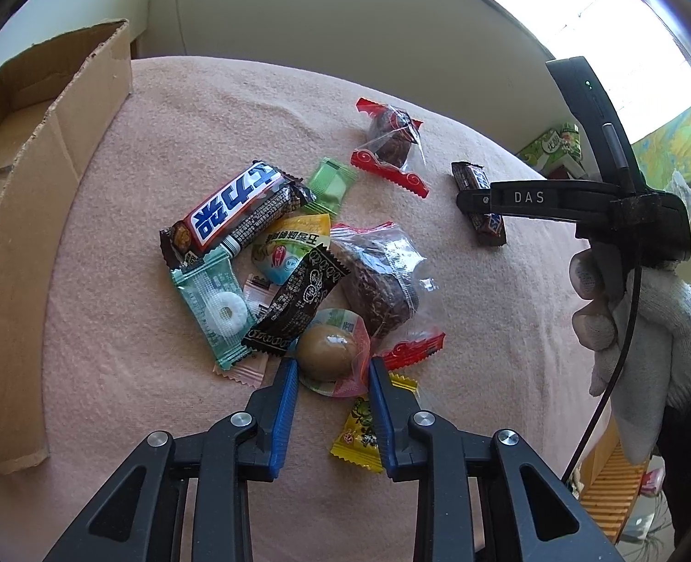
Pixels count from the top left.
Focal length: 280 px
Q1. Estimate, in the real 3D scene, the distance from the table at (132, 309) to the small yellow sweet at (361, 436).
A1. Looks like 4.7 inches.

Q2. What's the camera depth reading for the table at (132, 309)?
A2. Somewhere near 4.0 inches.

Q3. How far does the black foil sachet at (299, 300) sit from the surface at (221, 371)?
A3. They're about 1.8 inches apart.

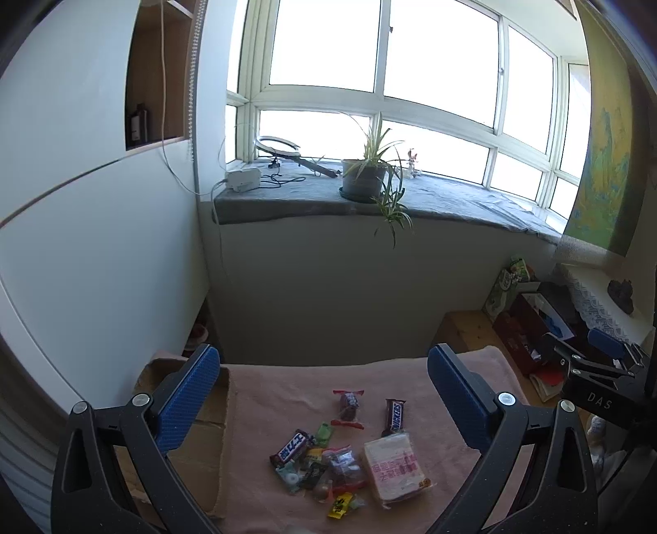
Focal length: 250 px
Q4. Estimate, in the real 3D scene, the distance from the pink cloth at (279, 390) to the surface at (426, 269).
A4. Looks like 26.7 inches.

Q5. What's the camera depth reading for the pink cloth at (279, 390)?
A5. Somewhere near 16.5 inches.

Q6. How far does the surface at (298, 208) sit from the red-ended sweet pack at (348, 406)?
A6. They're about 21.7 inches apart.

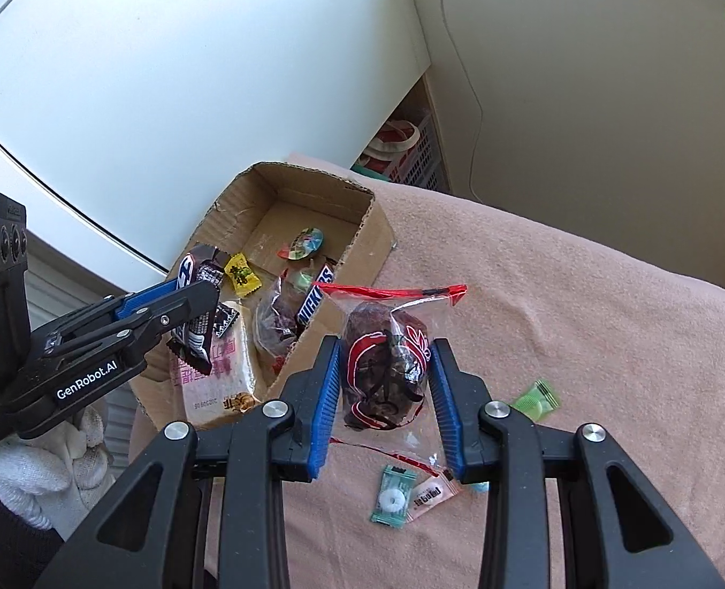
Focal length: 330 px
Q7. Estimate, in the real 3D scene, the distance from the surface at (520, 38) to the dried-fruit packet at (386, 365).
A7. Looks like 23.3 inches.

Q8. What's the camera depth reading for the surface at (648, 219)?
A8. Somewhere near 20.9 inches.

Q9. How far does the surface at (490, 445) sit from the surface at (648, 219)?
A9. They're about 31.6 inches apart.

